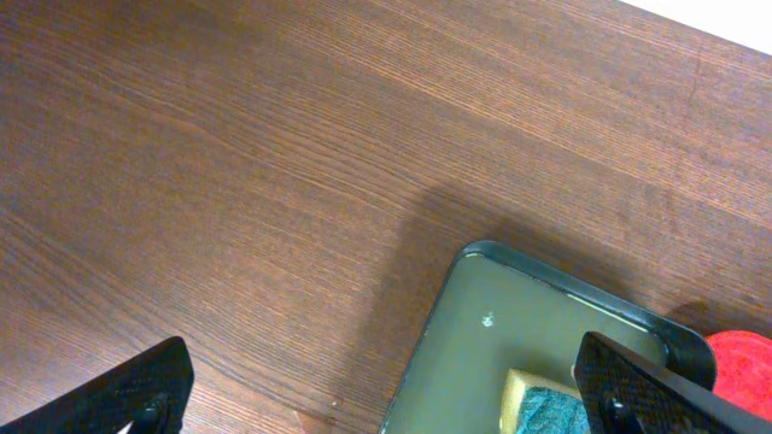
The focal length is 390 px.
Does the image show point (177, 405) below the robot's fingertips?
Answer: Yes
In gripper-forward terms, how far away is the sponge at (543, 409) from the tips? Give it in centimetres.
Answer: Roughly 10.6 centimetres
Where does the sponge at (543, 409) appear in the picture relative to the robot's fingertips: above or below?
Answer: Below
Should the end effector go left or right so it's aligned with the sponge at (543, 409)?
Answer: Right
